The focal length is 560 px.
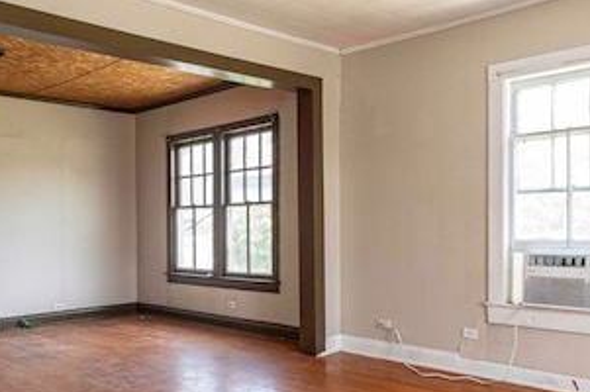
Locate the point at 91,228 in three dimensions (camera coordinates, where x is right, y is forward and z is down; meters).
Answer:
(-2.68, 7.92, 0.46)

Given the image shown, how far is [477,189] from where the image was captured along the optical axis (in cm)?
433

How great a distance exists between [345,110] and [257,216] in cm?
178

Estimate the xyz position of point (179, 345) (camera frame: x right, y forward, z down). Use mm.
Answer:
(-1156, 5891, 1561)

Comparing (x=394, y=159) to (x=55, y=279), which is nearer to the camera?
(x=394, y=159)

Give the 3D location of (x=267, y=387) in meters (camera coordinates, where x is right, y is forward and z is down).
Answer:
(-0.19, 4.28, 1.48)

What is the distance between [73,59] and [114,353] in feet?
9.37

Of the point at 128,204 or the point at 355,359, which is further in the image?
the point at 128,204

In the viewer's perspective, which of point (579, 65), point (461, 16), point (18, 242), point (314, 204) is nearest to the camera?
point (579, 65)

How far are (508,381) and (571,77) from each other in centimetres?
234

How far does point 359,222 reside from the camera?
5.29 m

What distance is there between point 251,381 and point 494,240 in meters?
2.23

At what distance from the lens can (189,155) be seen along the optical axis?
7.54m

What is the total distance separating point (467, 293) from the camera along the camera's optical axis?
4360mm

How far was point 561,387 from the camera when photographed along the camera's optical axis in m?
3.75

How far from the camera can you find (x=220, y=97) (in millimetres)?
6987

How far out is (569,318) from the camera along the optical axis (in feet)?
12.2

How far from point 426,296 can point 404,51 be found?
2193mm

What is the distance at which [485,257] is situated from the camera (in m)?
4.23

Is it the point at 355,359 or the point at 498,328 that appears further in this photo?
the point at 355,359

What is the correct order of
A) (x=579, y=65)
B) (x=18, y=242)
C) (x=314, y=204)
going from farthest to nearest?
1. (x=18, y=242)
2. (x=314, y=204)
3. (x=579, y=65)

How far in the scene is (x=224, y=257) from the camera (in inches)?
273

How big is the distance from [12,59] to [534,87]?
485cm
